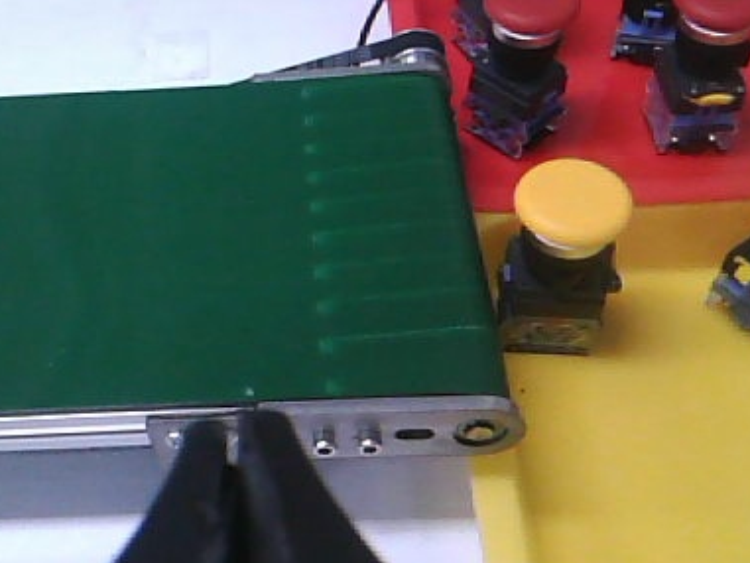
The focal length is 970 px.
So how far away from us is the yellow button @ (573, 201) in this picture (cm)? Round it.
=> 32 centimeters.
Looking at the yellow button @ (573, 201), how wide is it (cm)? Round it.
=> 4 centimeters.
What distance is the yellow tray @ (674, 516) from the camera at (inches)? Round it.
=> 13 inches.
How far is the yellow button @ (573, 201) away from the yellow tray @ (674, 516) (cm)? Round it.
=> 11 centimeters.
